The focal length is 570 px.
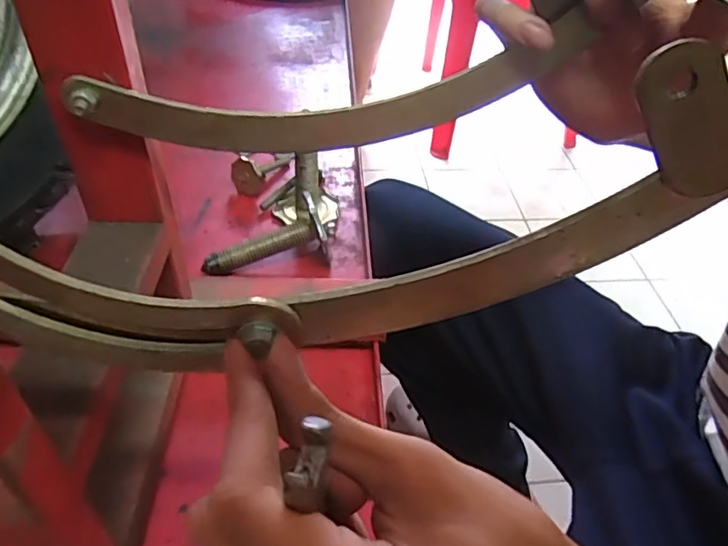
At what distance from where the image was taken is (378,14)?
1341mm

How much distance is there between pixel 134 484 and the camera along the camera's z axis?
289 millimetres

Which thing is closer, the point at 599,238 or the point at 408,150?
the point at 599,238

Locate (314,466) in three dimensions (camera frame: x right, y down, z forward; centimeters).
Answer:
(-1.2, 4.8, 14.6)

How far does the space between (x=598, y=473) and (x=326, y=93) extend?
0.481 m

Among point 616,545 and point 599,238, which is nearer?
point 599,238

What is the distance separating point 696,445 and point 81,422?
0.403m

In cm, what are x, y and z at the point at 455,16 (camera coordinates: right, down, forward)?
(22.3, -62.7, 136.1)

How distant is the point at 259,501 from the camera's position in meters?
0.137

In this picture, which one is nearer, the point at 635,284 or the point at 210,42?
the point at 210,42

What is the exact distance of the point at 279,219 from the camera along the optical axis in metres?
0.485

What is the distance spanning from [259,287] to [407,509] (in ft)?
0.799

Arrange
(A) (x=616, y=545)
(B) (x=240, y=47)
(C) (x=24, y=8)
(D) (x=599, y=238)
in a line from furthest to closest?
1. (B) (x=240, y=47)
2. (A) (x=616, y=545)
3. (C) (x=24, y=8)
4. (D) (x=599, y=238)

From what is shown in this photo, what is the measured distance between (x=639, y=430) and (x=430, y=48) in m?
1.683

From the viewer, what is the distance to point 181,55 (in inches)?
28.02

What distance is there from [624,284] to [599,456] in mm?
877

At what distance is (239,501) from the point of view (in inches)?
5.36

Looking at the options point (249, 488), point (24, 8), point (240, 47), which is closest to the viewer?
point (249, 488)

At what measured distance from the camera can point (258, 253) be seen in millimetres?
432

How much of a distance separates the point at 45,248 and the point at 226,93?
0.984 ft

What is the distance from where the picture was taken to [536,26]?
0.230m

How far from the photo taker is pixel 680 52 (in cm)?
12.4

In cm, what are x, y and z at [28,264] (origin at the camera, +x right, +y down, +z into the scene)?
(-8.6, -0.2, 14.9)
